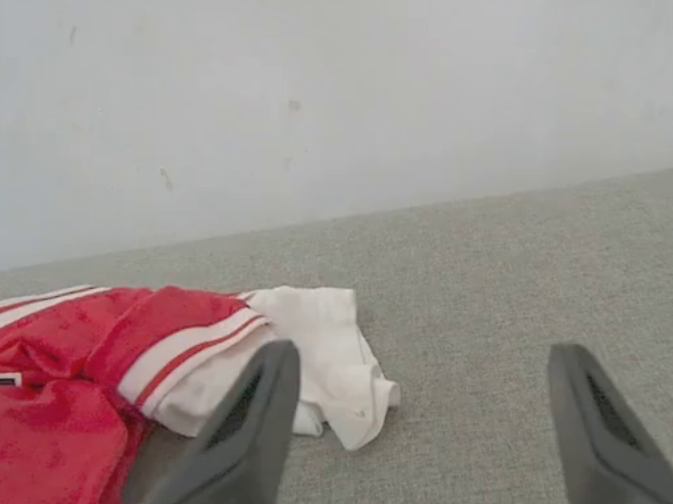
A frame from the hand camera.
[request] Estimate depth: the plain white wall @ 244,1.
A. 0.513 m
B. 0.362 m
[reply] A. 0.513 m
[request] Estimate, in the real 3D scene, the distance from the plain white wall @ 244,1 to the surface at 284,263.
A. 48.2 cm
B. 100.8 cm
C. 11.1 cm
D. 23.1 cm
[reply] D. 23.1 cm
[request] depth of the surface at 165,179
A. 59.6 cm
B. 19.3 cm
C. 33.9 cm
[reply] A. 59.6 cm
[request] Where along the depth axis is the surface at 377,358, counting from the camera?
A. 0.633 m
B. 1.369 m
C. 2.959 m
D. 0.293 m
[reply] D. 0.293 m
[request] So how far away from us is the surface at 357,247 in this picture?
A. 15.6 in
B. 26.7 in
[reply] A. 15.6 in
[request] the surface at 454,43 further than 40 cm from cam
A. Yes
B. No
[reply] A. Yes
